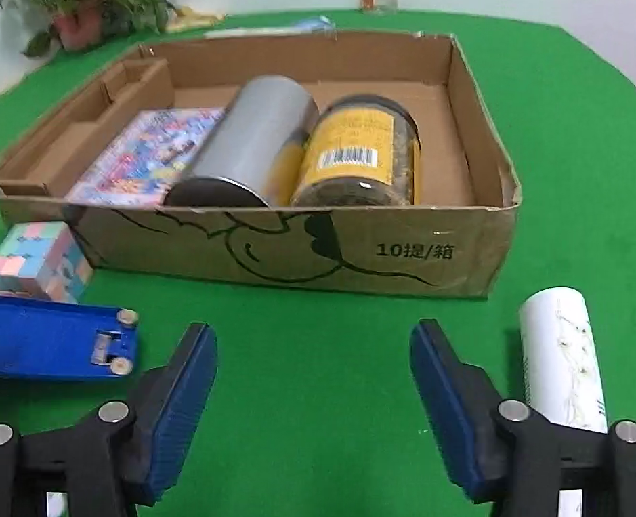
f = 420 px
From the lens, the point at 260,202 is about 0.271 m away.
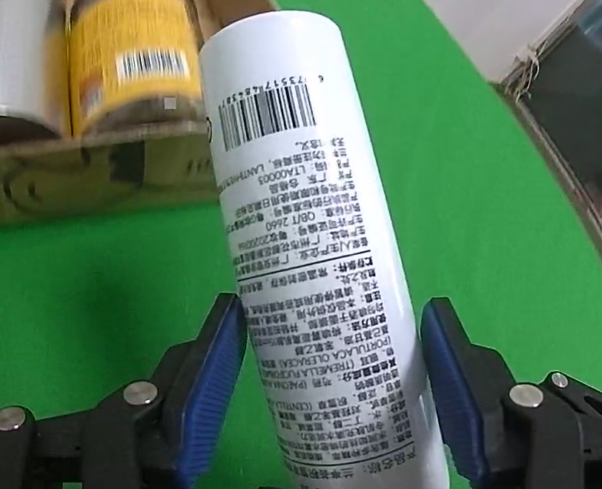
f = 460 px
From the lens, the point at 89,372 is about 0.211 m away.
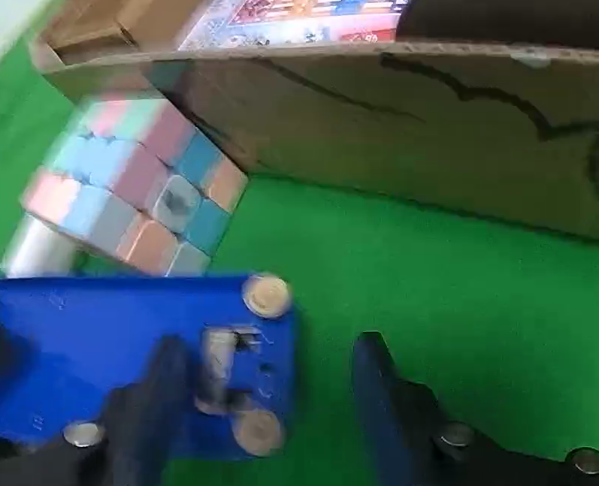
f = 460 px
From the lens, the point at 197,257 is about 0.192 m away.
